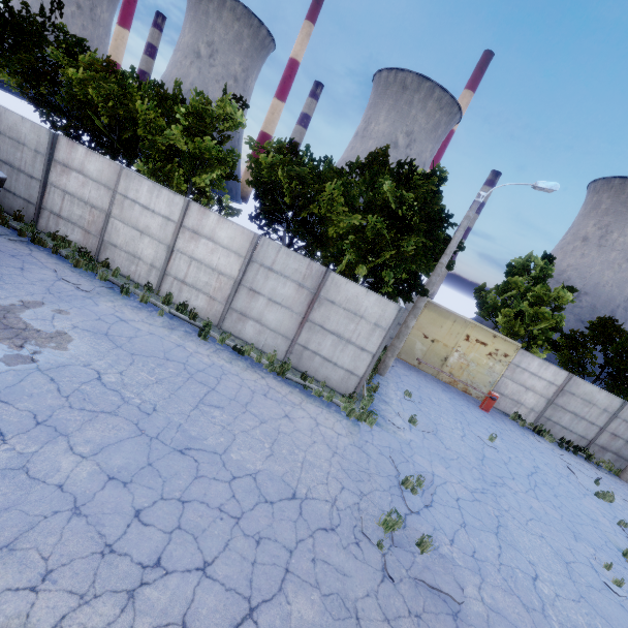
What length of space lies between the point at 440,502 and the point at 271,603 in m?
5.53

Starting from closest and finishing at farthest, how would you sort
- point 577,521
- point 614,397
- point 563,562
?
point 563,562
point 577,521
point 614,397

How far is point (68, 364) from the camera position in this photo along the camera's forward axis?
23.6 ft

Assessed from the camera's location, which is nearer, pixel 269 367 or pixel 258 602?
pixel 258 602

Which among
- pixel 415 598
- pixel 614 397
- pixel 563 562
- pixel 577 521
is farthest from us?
pixel 614 397

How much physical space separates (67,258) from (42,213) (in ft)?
9.09

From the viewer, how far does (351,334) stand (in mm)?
11265

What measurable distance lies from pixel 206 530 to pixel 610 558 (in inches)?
475

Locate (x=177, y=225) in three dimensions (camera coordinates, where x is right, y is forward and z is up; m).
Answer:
(-4.83, 11.80, 3.12)

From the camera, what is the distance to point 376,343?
36.5 ft

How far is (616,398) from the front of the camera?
1747 cm

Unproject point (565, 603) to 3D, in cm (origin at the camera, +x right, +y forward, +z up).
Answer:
(551, 711, -635)

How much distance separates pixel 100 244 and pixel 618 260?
321 ft

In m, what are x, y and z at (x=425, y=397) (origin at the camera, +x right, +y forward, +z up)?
(5.24, 15.44, -3.92)

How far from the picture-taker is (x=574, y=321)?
7391cm

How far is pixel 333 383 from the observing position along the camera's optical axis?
1170cm

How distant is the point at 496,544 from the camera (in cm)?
790

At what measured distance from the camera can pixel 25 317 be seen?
7968 mm

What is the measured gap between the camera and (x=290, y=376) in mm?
10969

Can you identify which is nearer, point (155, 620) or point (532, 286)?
point (155, 620)

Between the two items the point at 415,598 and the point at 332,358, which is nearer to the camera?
the point at 415,598

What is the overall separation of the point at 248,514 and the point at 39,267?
10173 mm

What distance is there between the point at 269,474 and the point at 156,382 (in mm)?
3452
